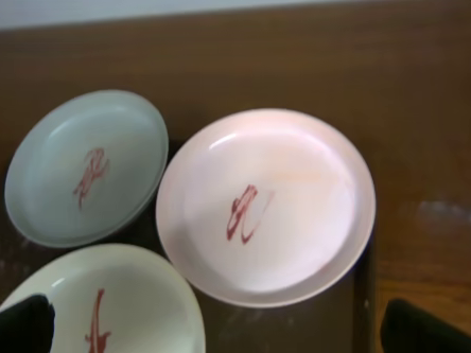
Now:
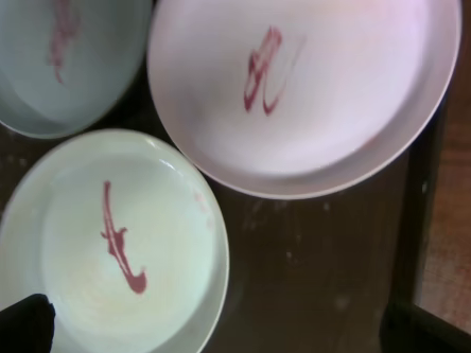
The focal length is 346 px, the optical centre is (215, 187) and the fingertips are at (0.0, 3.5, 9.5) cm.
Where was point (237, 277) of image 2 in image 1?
out of view
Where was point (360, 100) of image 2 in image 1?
[313, 237]
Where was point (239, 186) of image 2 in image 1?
[220, 295]
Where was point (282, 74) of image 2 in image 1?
[256, 216]
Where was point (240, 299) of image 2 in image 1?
out of view
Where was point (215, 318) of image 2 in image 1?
out of view
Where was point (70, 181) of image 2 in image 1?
[68, 286]
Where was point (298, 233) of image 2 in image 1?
[267, 343]
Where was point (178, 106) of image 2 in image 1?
[175, 232]
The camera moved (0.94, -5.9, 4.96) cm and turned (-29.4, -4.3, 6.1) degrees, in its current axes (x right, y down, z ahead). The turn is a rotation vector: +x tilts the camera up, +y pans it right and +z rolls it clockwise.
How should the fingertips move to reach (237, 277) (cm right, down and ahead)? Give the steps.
Match in image 1: out of view, so can't triangulate
Depth by eye ≈ 24.2 cm
Right of the camera = (x − centre x) × depth / focal length = (237 − 215) × 24.2 / 346 = 1.5 cm
Down from the camera = (y − centre y) × depth / focal length = (277 − 187) × 24.2 / 346 = 6.3 cm
Offset = (right, down, depth) − fingertips = (1.5, 6.3, 24.2) − (0.0, 3.5, 9.5) = (1.5, 2.8, 14.7) cm
Between the fingers? no
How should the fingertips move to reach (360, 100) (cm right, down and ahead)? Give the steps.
Match in image 1: (313, 237)
Lens distortion: small
Without the rotation = (313, 237) rotated by (29.4, 4.3, -6.1) degrees = (345, 38)
Disparity in y = 38 − 100 = -62 px
Pixels from centre = 38 − 187 = -149 px
Depth = (focal length × move down − pixels from centre × move ahead) / disparity = (346 × (-5.9) − (-149) × 4.96) / (-62) = (-2041.4 − (-739.04)) / (-62) = -1302.36 / (-62) = 21.0 cm
Right of the camera = (x − centre x) × depth / focal length = (360 − 215) × 21.0 / 346 = 8.8 cm
Down from the camera = (y − centre y) × depth / focal length = (100 − 187) × 21.0 / 346 = -5.3 cm
Offset = (right, down, depth) − fingertips = (8.8, -5.3, 21.0) − (0.0, 3.5, 9.5) = (8.8, -8.8, 11.5) cm
Between the fingers? no
